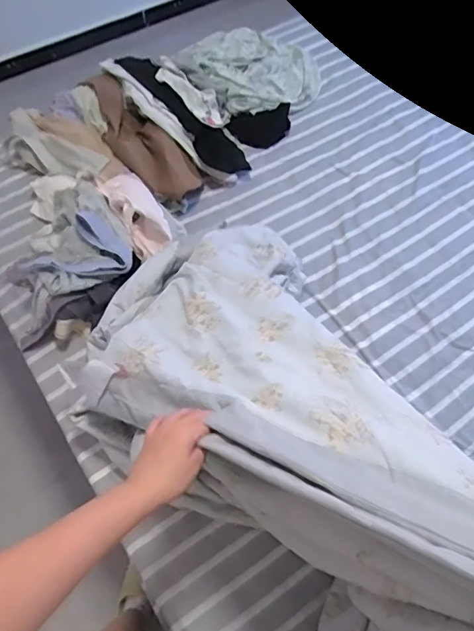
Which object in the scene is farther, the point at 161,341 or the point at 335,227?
the point at 335,227

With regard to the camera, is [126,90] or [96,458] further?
[126,90]

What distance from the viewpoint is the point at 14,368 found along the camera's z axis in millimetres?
1545

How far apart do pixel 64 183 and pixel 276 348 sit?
0.65 metres

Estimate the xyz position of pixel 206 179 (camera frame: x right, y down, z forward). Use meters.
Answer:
(-0.069, -0.312, 1.141)

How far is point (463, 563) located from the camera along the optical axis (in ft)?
1.14

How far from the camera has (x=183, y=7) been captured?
230.8 centimetres

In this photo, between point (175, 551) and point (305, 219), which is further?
point (305, 219)

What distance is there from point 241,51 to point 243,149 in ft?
0.94

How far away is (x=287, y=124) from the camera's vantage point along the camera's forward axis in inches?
48.84

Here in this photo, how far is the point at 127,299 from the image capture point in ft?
2.94

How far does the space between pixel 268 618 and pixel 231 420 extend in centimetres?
38.6

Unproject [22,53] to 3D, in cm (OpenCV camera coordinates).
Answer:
(-88.6, -108.6, 206.1)

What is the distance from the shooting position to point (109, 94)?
1188 mm

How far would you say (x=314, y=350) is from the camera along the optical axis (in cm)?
67.2

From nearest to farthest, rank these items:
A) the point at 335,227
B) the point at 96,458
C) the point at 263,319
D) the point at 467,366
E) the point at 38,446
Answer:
the point at 263,319 < the point at 96,458 < the point at 467,366 < the point at 335,227 < the point at 38,446

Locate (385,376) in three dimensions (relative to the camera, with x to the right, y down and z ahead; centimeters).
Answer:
(28.4, 11.7, 95.2)

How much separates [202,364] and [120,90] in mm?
809

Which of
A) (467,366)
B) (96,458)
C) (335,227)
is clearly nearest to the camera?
(96,458)

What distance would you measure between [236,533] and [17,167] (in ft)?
3.10

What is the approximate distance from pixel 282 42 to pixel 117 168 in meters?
0.63

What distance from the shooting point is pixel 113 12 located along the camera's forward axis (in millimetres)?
2324

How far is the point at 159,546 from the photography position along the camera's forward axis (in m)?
0.81
